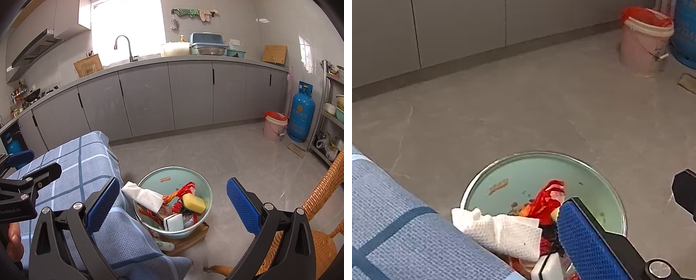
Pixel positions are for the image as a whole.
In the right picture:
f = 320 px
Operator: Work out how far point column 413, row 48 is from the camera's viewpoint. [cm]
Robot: 116.0cm
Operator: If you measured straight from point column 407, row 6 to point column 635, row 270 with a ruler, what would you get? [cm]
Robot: 117.2cm
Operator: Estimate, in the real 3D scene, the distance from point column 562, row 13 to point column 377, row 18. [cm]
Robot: 89.2cm
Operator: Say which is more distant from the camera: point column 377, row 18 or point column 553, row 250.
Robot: Point column 377, row 18
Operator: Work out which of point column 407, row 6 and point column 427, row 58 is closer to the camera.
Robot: Point column 407, row 6
